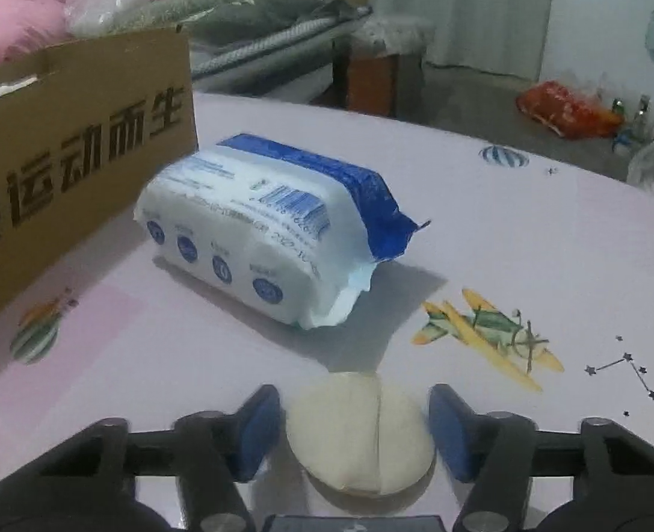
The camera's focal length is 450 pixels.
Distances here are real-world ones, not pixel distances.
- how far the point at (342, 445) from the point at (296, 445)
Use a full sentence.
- A string stretched from the point at (342, 445) to the point at (296, 445) would measure 16 mm.
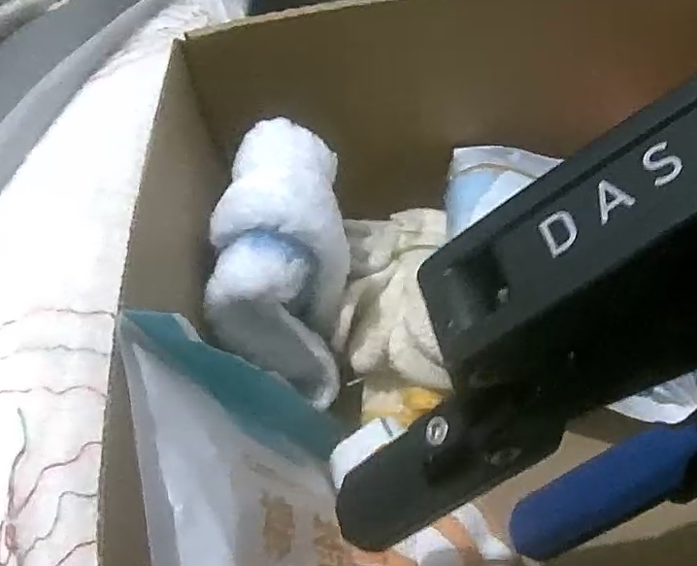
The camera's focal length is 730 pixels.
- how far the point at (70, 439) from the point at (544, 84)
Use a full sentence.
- A string stretched from the point at (70, 439) to the point at (544, 84) would measure 212 mm.
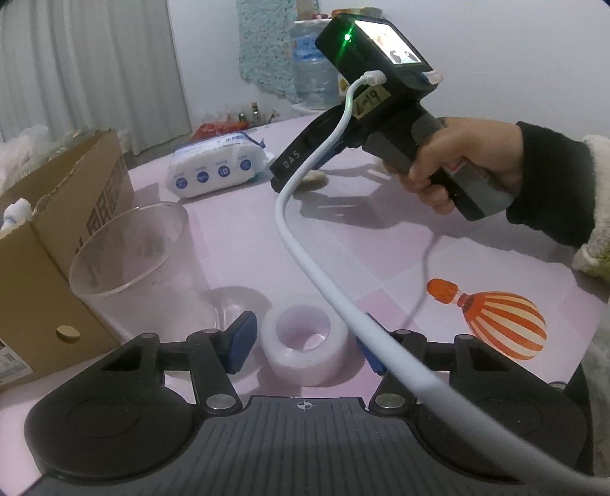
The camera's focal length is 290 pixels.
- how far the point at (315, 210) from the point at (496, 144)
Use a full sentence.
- A string stretched from the point at (315, 210) to the point at (496, 144) would measure 169 mm.
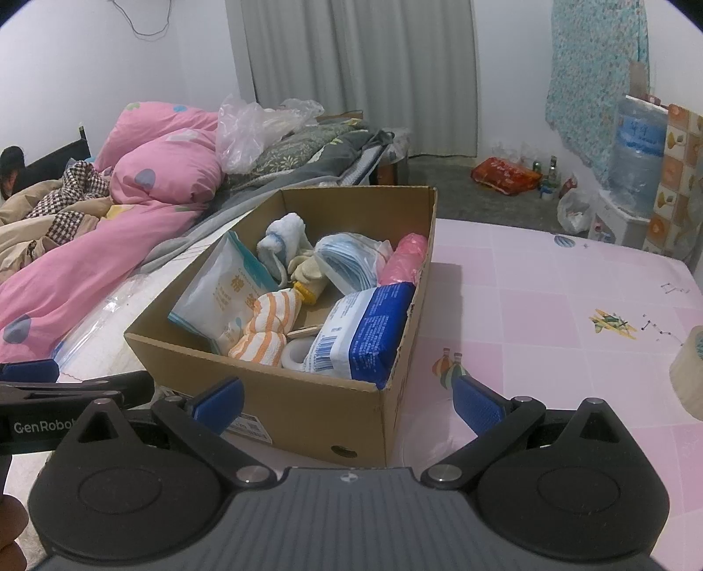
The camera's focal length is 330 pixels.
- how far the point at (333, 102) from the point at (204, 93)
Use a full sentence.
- A string stretched from the point at (333, 102) to the point at (204, 93) would measure 1184 mm.
